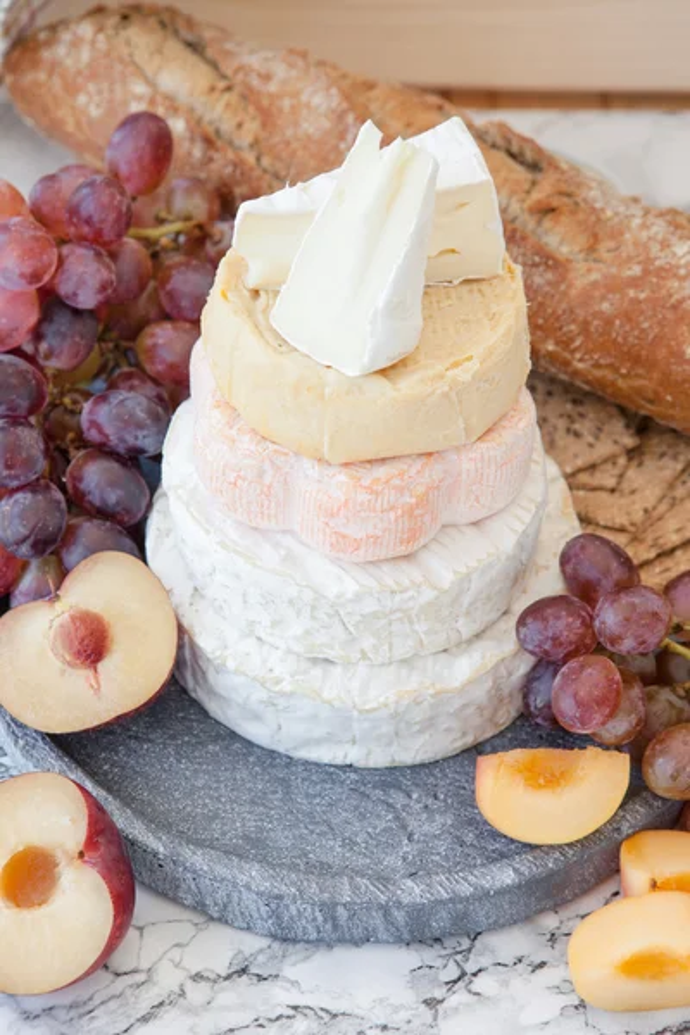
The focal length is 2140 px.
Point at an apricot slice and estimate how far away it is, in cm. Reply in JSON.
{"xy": [551, 792], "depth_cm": 59.0}
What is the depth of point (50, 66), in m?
0.81
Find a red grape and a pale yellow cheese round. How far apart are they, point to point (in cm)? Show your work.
Red grape: at (125, 423), depth ≈ 64.4 cm
Pale yellow cheese round: at (382, 401), depth ≈ 56.8 cm
Offset in the image plane ≈ 7.6 cm
Depth offset = 64.4 - 56.8 = 7.6 cm
Straight-line distance = √(offset in the image plane² + depth offset²) = √(7.6² + 7.6²) = 10.7 cm
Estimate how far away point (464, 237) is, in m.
0.59
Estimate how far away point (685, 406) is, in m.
0.71
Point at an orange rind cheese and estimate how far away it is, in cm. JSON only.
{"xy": [354, 489], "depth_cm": 57.8}
